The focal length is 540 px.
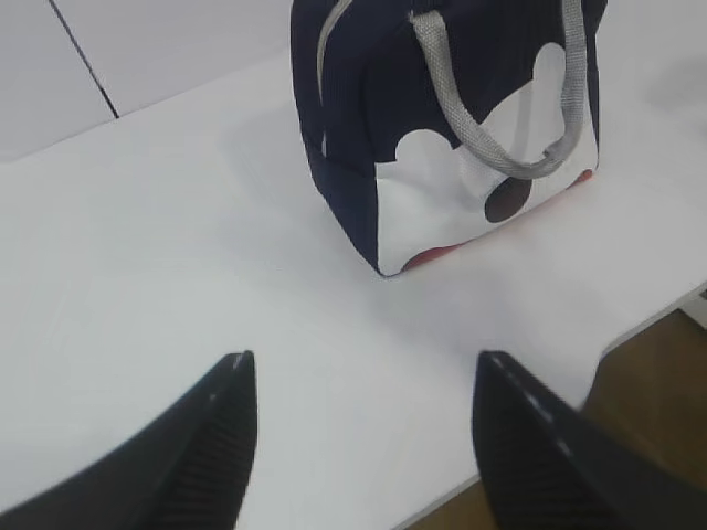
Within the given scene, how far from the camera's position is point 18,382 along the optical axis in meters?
0.43

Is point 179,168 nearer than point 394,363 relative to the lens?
No

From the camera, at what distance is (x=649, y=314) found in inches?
15.27

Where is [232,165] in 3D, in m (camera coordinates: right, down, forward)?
(-0.128, -0.087, 0.574)

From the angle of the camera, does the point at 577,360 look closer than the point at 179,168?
Yes

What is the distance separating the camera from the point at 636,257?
0.42 meters

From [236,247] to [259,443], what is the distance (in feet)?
0.61

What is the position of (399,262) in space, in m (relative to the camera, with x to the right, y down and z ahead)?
(0.036, 0.012, 0.424)

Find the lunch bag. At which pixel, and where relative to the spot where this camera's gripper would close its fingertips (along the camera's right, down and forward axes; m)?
(441, 120), offset (0.053, -0.112, 0.223)

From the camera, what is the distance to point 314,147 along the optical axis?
43.8 cm

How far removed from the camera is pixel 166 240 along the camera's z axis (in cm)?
51.2

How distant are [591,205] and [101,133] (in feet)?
1.79

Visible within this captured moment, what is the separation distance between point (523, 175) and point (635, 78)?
31.7cm

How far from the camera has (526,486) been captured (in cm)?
8.8

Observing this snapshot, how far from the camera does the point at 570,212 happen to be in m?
0.46

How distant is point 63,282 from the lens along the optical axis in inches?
19.51

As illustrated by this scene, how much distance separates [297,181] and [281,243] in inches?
3.22
